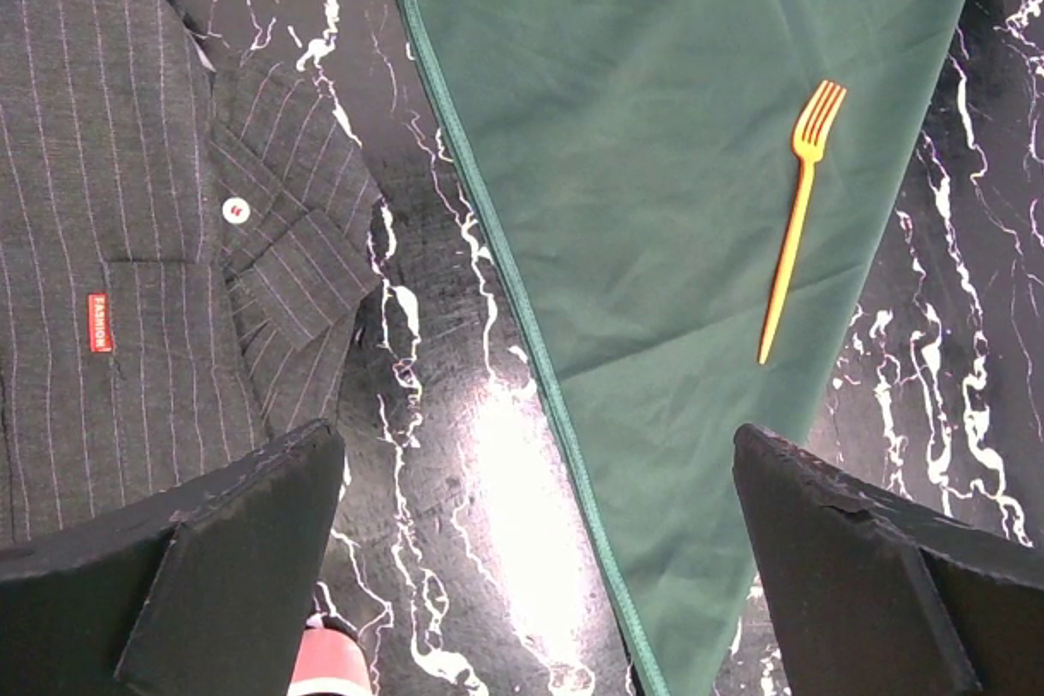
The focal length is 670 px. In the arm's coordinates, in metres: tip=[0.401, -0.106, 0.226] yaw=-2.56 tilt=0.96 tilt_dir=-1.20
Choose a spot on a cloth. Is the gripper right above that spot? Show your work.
Cloth: at (623, 79)
Going straight down, the gripper lands at: (427, 410)
Offset right in the picture: about 0.107 m
Offset up in the picture: about 0.193 m
Picture right, in the arm's axes = (cos(yaw), sin(yaw)) = (cos(-2.56), sin(-2.56)) = (-0.836, -0.549)
Picture up, in the arm's axes = (-sin(yaw), cos(yaw)) = (0.549, -0.836)
Move = offset right * picture right + offset up * picture up = 0.107 * (-0.836, -0.549) + 0.193 * (0.549, -0.836) = (0.017, -0.220) m
Target = tip + move = (0.401, -0.106) + (0.017, -0.220) = (0.418, -0.326) m
Distance to move = sqrt(0.017^2 + (-0.220)^2) = 0.221 m
Lined up (within 0.02 m)? 0.221 >= 0.02, so no
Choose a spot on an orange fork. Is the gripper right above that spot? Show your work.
Orange fork: at (813, 126)
Going straight down, the gripper lands at: (427, 410)
Offset right in the picture: about 0.236 m
Offset up in the picture: about 0.182 m
Picture right, in the arm's axes = (cos(yaw), sin(yaw)) = (cos(-2.56), sin(-2.56)) = (-0.836, -0.549)
Picture up, in the arm's axes = (-sin(yaw), cos(yaw)) = (0.549, -0.836)
Move = offset right * picture right + offset up * picture up = 0.236 * (-0.836, -0.549) + 0.182 * (0.549, -0.836) = (-0.097, -0.282) m
Target = tip + move = (0.401, -0.106) + (-0.097, -0.282) = (0.304, -0.388) m
Distance to move = sqrt((-0.097)^2 + (-0.282)^2) = 0.298 m
Lined up (within 0.02 m)? 0.298 >= 0.02, so no
